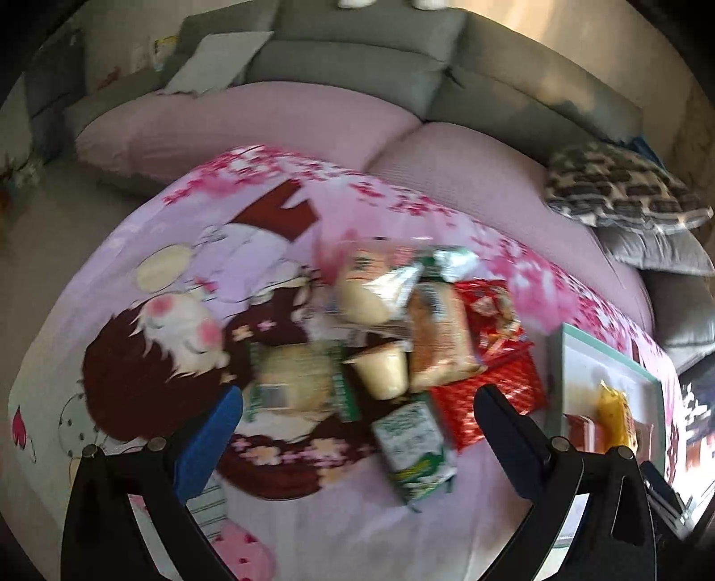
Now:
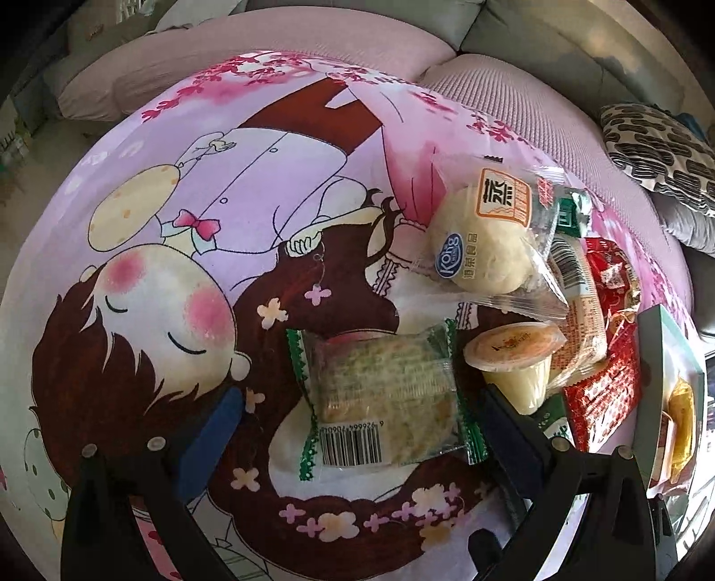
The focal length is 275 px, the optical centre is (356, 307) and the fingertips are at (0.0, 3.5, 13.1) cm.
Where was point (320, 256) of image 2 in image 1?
[270, 304]
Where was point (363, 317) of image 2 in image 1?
[291, 337]
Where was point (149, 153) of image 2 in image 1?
[172, 232]
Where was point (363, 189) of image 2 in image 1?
[299, 265]
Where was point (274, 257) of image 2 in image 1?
[245, 304]
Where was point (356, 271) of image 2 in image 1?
[289, 313]
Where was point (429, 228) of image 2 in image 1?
[333, 288]
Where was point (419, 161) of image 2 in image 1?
[336, 246]
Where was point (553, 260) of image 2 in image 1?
[419, 300]
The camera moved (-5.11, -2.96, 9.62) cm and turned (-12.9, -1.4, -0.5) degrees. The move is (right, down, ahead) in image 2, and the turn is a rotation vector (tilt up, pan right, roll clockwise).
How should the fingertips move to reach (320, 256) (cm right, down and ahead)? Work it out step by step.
Same point in image 1: (270, 304)
Lens distortion: too large to triangulate
Depth by eye ≈ 12.5 cm
Right of the camera = (x - centre x) × depth / focal length = (320 - 356) × 12.5 / 275 = -1.6 cm
Down from the camera = (y - centre y) × depth / focal length = (256 - 307) × 12.5 / 275 = -2.3 cm
Offset = (right, down, depth) - fingertips = (-1.6, -2.3, 12.5) - (0.0, 3.5, 13.1) = (-1.6, -5.8, -0.6) cm
Between the fingers? no
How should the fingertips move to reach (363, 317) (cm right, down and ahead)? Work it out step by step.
Same point in image 1: (291, 337)
Lens distortion: small
With the camera's turn undone = (291, 337) rotated by (12.9, 1.4, 0.5) degrees = (298, 274)
Shift in x = 298 - 363 = -65 px
Pixels from centre = 298 - 356 = -58 px
Depth = (focal length × move right - pixels from centre × move ahead) / shift = (275 × (-5.11) - (-58) × 9.62) / (-65) = (-1405.25 - (-557.96)) / (-65) = -847.29 / (-65) = 13.0 cm
Right of the camera = (x - centre x) × depth / focal length = (363 - 356) × 13.0 / 275 = 0.3 cm
Down from the camera = (y - centre y) × depth / focal length = (317 - 307) × 13.0 / 275 = 0.5 cm
Offset = (right, down, depth) - fingertips = (0.3, 0.5, 13.0) - (0.0, 3.5, 13.1) = (0.3, -3.0, -0.1) cm
Between the fingers? no
